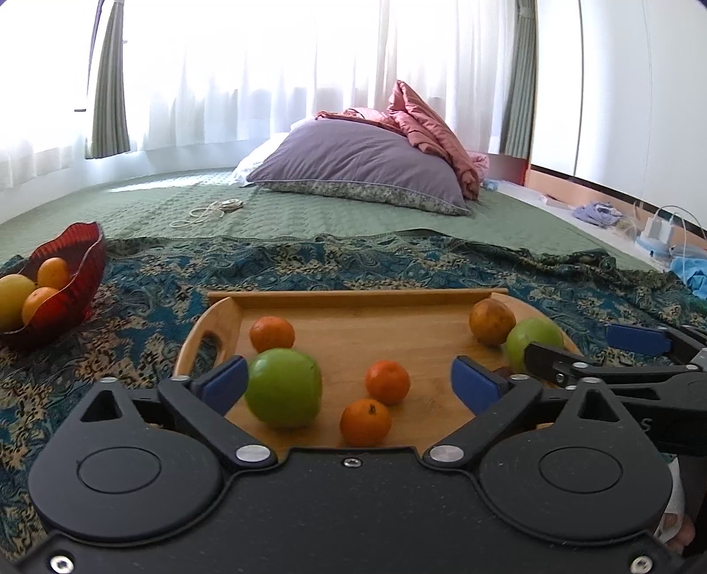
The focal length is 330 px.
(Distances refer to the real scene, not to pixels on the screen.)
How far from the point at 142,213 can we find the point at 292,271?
1.922ft

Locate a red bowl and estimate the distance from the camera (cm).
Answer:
(73, 283), 25.3 cm

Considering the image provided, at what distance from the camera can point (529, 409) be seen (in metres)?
0.08

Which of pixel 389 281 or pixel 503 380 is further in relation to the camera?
pixel 389 281

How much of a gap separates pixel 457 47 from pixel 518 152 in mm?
659

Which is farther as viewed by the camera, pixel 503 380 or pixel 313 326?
pixel 313 326

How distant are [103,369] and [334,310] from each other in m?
0.26

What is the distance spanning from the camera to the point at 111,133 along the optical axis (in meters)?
1.13

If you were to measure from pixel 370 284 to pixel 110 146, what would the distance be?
1.50 meters

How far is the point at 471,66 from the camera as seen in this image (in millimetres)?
1406

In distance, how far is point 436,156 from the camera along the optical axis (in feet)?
3.17

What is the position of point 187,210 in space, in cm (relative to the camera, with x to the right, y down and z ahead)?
(-42.5, -17.7, 77.2)

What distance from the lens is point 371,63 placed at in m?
1.35

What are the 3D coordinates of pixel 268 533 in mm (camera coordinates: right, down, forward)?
(-13, 40, 39)

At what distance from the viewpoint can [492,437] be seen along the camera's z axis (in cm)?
6.3

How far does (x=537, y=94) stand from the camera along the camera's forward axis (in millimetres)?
1340

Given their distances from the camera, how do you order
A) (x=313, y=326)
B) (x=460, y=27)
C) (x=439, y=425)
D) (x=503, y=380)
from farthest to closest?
1. (x=460, y=27)
2. (x=313, y=326)
3. (x=439, y=425)
4. (x=503, y=380)

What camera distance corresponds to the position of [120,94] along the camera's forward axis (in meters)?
1.10
